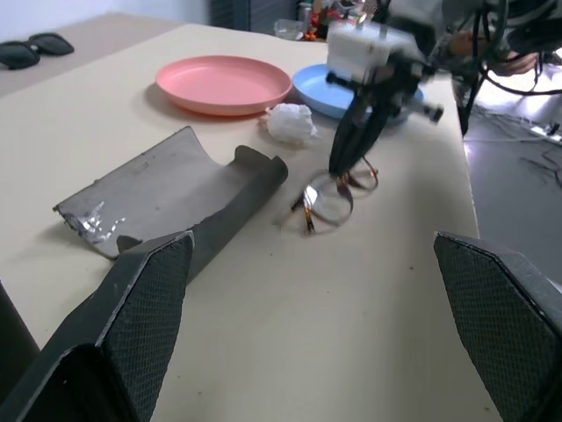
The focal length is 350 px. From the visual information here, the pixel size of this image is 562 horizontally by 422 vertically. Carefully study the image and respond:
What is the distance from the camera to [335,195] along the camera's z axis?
328 millimetres

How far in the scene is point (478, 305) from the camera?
0.079 meters

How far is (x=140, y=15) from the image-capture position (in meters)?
0.891

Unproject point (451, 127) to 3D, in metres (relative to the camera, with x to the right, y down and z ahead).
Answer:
(0.231, -0.118, 0.468)

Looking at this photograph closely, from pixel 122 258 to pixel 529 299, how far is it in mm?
81

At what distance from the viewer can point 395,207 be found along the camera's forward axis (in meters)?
0.321

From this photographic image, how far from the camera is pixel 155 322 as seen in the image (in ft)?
0.241

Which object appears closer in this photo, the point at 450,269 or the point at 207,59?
the point at 450,269

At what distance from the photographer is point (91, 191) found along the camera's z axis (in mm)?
263

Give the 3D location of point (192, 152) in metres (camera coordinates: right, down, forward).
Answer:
(-0.087, -0.060, 0.340)

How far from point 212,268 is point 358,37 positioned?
0.186m

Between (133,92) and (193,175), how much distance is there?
0.229 metres

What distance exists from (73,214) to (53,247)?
0.031 meters

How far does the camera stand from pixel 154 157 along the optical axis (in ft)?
1.009

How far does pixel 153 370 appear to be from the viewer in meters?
0.071

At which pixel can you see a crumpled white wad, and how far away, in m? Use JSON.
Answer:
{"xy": [291, 124], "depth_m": 0.386}

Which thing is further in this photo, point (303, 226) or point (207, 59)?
point (207, 59)

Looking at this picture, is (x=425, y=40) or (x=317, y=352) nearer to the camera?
(x=317, y=352)
